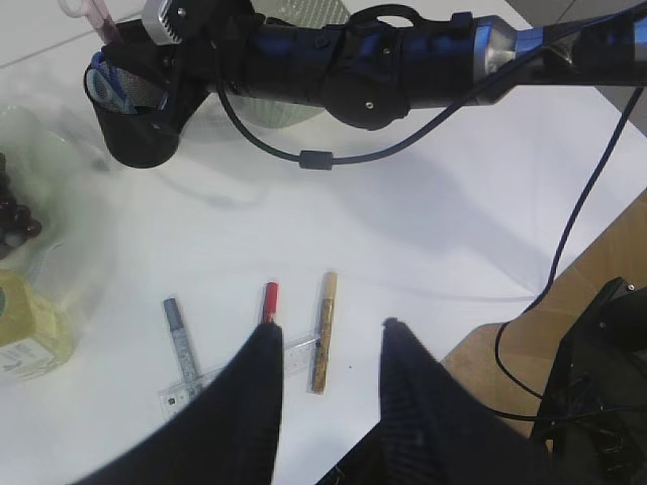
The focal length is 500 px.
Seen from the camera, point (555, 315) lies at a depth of 155cm.
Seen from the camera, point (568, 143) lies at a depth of 72cm.
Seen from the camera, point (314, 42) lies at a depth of 37cm.
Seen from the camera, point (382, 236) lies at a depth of 60cm.
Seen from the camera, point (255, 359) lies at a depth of 10cm.
